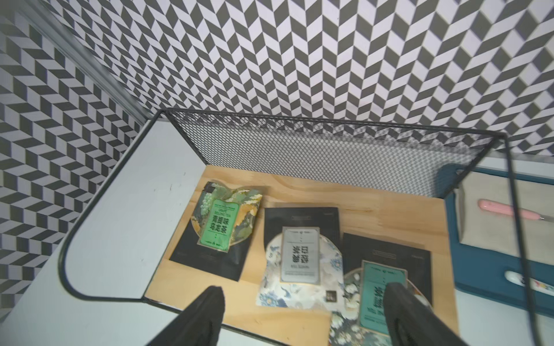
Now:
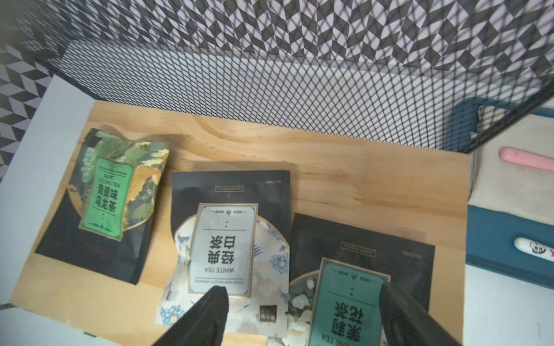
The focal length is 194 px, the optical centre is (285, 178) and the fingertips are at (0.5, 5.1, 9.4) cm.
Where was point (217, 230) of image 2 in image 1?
[296, 242]
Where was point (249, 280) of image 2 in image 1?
[318, 274]
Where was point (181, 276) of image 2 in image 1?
[274, 271]
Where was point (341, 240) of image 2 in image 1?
[373, 249]
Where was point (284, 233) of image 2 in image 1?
[337, 245]
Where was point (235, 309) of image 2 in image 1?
[310, 293]
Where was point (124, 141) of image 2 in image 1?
[228, 189]
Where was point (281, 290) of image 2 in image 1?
[338, 281]
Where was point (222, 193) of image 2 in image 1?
[296, 220]
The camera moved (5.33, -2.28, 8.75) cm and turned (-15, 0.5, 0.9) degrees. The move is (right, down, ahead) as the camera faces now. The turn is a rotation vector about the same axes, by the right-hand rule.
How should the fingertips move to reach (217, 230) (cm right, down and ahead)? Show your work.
Same point in image 1: (296, 242)
Lens distortion: small
With the camera's turn undone = (296, 242) rotated by (15, -0.5, -0.9) degrees = (294, 189)
Parallax in x = 294 − 217 = 77 px
Pixels from centre = 294 − 285 = 9 px
Depth = (focal length × move right − pixels from centre × move ahead) ÷ parallax = (194 × 5.33 − 9 × 8.75) ÷ 77 = (1034.02 − 78.75) ÷ 77 = 955.27 ÷ 77 = 12.4 cm
Right of the camera ≈ -4.3 cm
Down from the camera ≈ 3.1 cm
Offset = (right, down, depth) − fingertips = (-4.3, 3.1, 12.4) − (0.5, 5.1, 9.4) = (-4.8, -2.0, 3.0) cm
Between the fingers? no
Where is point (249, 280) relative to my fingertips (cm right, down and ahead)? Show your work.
Same point in image 1: (318, 274)
Lens distortion: small
With the camera's turn undone = (318, 274) rotated by (15, -0.5, -0.9) degrees = (315, 216)
Parallax in x = 315 − 249 = 66 px
Pixels from centre = 315 − 285 = 30 px
Depth = (focal length × move right − pixels from centre × move ahead) ÷ parallax = (194 × 5.33 − 30 × 8.75) ÷ 66 = (1034.02 − 262.5) ÷ 66 = 771.52 ÷ 66 = 11.7 cm
Right of the camera ≈ -2.2 cm
Down from the camera ≈ 5.7 cm
Offset = (right, down, depth) − fingertips = (-2.2, 5.7, 11.7) − (0.5, 5.1, 9.4) = (-2.7, 0.6, 2.3) cm
Between the fingers? no
